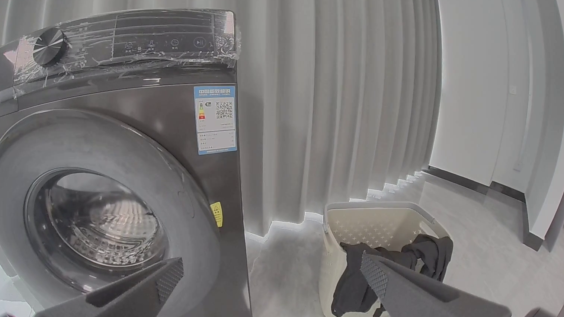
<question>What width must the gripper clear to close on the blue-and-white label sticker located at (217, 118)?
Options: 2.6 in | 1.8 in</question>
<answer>2.6 in</answer>
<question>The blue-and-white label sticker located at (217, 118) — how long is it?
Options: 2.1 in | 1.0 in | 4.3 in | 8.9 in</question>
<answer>4.3 in</answer>
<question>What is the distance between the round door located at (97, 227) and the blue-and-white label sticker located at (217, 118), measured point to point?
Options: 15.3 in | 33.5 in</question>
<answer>15.3 in</answer>
